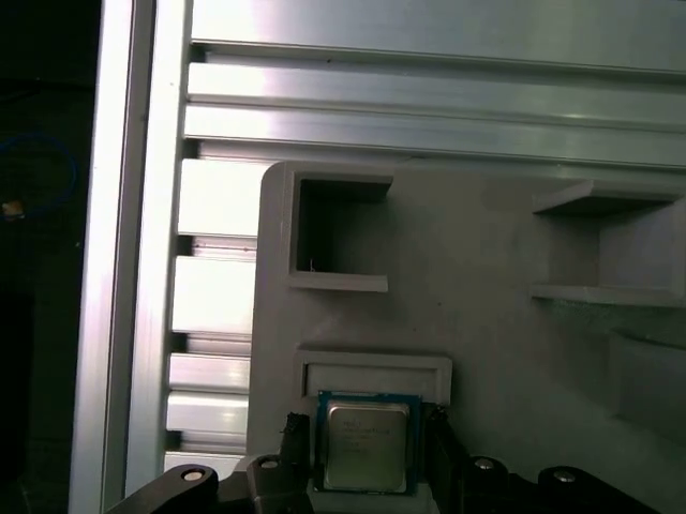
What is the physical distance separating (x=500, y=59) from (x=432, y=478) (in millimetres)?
163

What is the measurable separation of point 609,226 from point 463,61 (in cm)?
8.8

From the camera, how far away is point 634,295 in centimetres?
12.7

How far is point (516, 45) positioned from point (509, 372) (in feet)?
0.44

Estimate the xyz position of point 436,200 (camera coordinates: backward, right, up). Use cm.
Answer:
(-16.7, 3.7, 2.4)

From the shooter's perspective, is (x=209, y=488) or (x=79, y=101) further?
(x=79, y=101)

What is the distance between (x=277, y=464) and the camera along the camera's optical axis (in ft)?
0.36

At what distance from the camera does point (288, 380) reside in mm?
165

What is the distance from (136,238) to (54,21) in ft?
3.93

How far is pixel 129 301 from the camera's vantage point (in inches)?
6.85

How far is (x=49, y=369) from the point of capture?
1001mm

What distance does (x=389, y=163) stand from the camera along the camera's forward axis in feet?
0.57

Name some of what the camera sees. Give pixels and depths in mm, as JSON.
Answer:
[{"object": "cpu", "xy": [366, 447], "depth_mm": 145}]

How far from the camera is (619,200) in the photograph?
0.13 metres

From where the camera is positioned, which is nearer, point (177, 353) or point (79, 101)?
point (177, 353)

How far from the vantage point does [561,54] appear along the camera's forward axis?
175 millimetres

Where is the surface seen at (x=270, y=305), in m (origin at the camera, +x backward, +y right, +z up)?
(-0.166, -0.028, -0.017)

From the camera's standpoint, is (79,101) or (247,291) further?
(79,101)
